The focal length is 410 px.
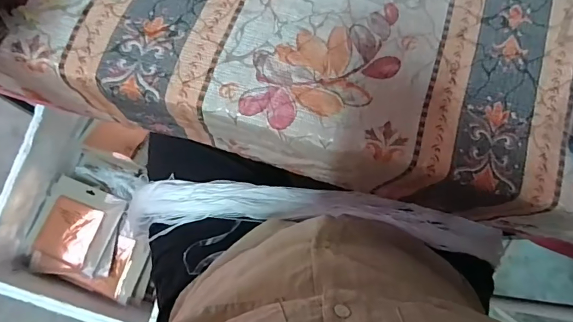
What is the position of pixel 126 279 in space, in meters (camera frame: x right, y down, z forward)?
(-0.320, 0.238, 0.827)

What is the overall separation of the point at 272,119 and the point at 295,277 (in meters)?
0.13

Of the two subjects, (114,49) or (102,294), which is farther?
(102,294)

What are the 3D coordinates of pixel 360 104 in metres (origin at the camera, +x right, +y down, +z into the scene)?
(0.064, -0.050, 0.362)

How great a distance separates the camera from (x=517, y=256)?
3.462 ft

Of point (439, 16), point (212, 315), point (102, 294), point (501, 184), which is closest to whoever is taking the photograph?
point (212, 315)

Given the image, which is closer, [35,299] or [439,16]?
[439,16]

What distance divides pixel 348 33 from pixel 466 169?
161mm

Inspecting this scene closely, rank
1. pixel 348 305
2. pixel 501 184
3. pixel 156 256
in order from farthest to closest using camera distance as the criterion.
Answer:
1. pixel 156 256
2. pixel 501 184
3. pixel 348 305

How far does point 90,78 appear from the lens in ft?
1.18

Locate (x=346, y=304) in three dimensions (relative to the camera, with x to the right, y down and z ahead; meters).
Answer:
(0.038, 0.092, 0.263)

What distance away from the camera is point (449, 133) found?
36.0cm

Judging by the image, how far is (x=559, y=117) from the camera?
1.203 ft

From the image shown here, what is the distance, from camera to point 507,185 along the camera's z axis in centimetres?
34.9

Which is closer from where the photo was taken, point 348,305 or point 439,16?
point 348,305

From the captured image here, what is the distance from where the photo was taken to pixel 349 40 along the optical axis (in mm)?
381

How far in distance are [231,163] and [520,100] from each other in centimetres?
36.0

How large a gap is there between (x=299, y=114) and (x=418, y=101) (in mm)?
107

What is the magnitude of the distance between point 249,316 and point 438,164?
20.0 centimetres

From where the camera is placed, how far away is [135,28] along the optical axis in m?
0.37

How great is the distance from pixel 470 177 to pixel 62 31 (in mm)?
375

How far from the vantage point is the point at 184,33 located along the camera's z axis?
1.220 feet

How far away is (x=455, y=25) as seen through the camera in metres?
0.39
